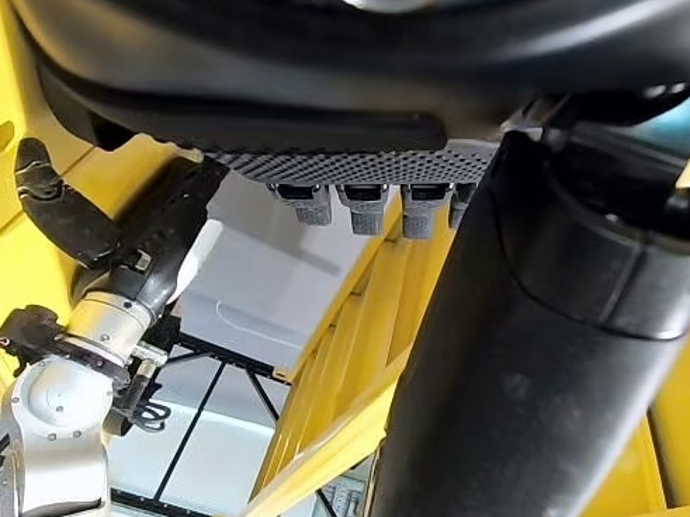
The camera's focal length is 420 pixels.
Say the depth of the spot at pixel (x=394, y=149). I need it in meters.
approximately 0.066 meters
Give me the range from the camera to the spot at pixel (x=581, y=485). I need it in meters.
approximately 0.068 meters
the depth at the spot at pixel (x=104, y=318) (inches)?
approximately 14.1 inches
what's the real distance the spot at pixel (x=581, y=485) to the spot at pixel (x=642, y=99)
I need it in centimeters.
approximately 6.2 centimeters
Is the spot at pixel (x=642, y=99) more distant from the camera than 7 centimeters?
no
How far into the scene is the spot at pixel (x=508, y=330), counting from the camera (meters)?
approximately 0.062 meters
